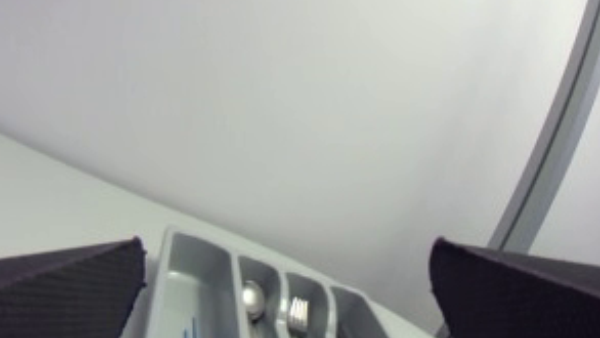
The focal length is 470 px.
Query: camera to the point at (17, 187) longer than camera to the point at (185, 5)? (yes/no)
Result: no
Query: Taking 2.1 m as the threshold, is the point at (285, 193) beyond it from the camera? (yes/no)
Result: no
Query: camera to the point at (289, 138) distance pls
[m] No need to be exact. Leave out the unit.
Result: 0.83
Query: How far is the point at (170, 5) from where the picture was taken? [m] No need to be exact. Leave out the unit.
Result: 0.72
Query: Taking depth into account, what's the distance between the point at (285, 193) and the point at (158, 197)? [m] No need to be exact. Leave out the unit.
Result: 0.23
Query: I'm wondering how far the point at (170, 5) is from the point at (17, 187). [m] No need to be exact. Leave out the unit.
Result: 0.39
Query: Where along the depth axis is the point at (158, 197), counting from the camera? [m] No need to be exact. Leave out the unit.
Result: 0.80
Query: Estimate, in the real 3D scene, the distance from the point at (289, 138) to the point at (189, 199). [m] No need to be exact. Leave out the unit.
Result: 0.21
